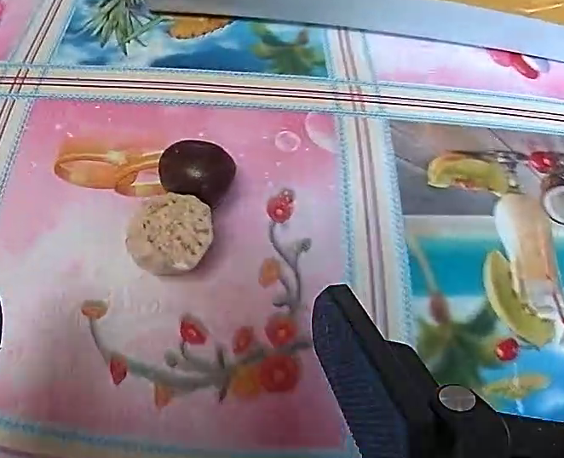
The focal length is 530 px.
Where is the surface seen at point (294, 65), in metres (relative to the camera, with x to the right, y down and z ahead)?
(0.007, -0.071, 0.221)

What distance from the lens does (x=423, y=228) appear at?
18.5 centimetres

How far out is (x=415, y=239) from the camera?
182 mm

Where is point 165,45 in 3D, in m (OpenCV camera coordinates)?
(-0.051, -0.082, 0.220)

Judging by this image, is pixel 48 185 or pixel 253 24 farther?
pixel 253 24

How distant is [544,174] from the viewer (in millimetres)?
206

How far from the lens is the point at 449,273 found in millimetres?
177

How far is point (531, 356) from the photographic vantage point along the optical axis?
0.164m

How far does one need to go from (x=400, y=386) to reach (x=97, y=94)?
169mm

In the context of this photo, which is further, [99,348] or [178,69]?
[178,69]

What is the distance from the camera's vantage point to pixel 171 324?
15.6cm

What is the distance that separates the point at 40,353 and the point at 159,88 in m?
0.116

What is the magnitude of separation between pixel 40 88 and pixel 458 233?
0.178m

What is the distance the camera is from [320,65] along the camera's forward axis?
0.223 meters

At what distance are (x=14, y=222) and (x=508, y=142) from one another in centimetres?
20.1

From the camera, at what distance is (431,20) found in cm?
22.7

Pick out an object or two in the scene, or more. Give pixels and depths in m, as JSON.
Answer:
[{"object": "dark round fruit", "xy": [198, 173], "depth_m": 0.160}]
